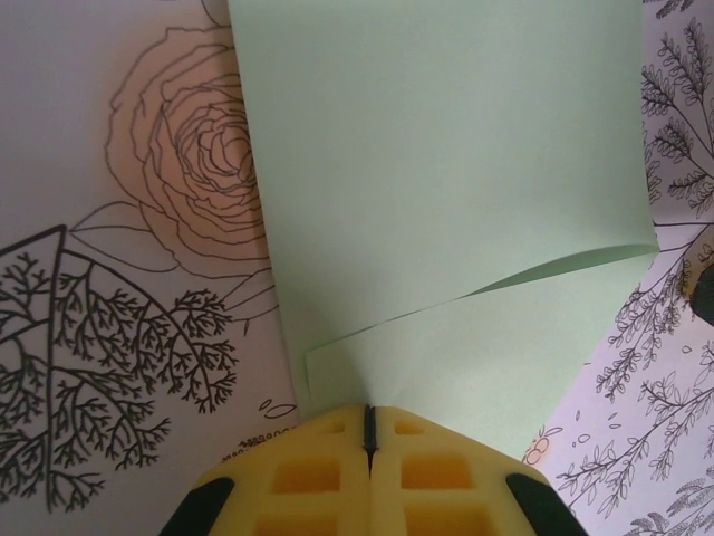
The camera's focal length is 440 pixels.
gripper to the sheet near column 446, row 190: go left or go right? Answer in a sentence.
In this image, the sheet near column 446, row 190 sits on the gripper's right.
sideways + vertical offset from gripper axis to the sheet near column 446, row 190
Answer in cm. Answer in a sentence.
The alignment correction needed for the sheet near column 446, row 190 in gripper coordinates is 2 centimetres to the right and 5 centimetres up.
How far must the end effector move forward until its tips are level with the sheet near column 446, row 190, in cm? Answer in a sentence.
Along where the gripper points, the separation between its tips and the sheet near column 446, row 190 is 2 centimetres.
